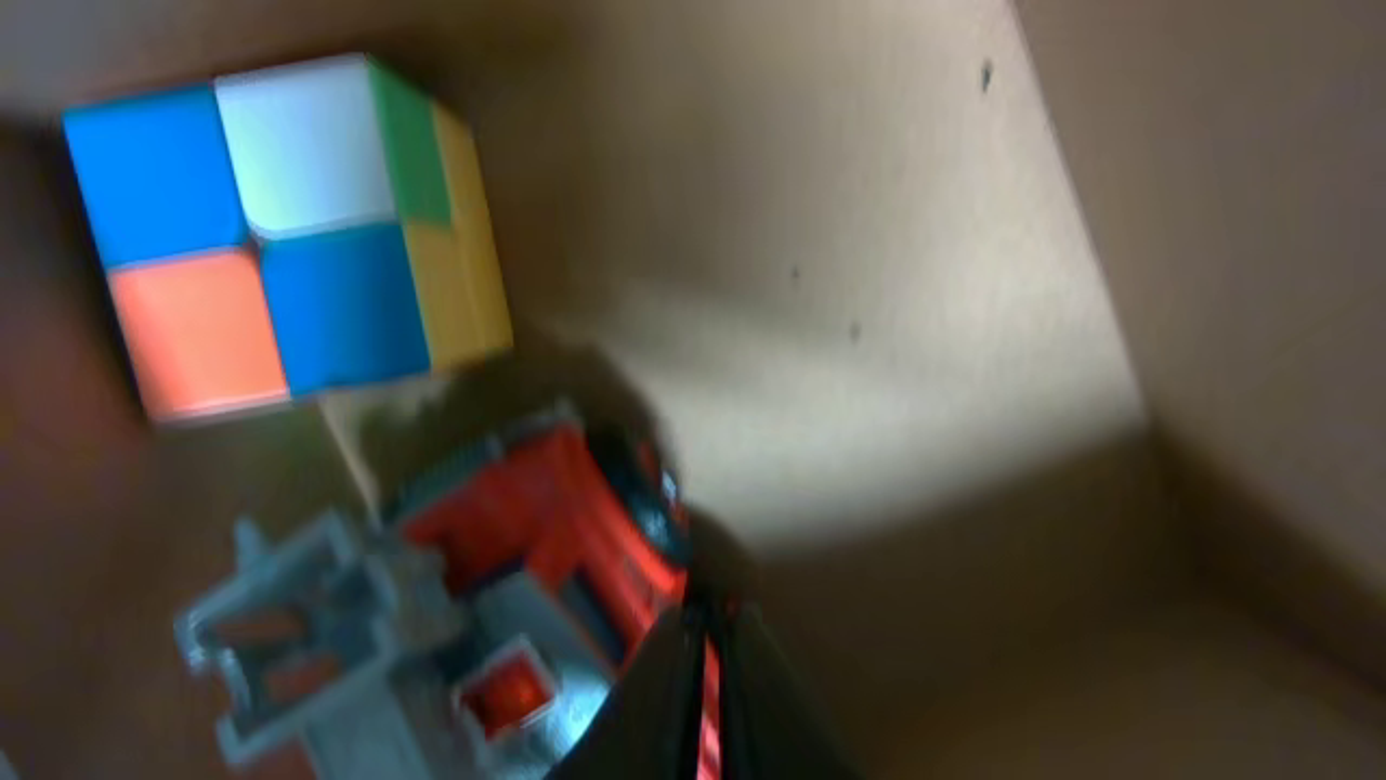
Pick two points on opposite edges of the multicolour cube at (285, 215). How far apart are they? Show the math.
Actual size ≈ 5.0 cm
Opposite edges: (256, 73), (321, 389)
Size in the image = √((321 - 256)² + (389 - 73)²) = 323 px
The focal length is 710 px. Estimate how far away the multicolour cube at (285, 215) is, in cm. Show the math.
Distance from the camera = focal length · actual size / size in the image = 710 · 5.0 / 323 = 11.0 cm
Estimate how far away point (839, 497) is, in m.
0.168
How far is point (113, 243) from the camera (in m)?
0.111
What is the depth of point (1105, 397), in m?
0.165
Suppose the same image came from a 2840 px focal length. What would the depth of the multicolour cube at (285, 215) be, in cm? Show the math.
Distance from the camera = focal length · actual size / size in the image = 2840 · 5.0 / 323 = 44.0 cm
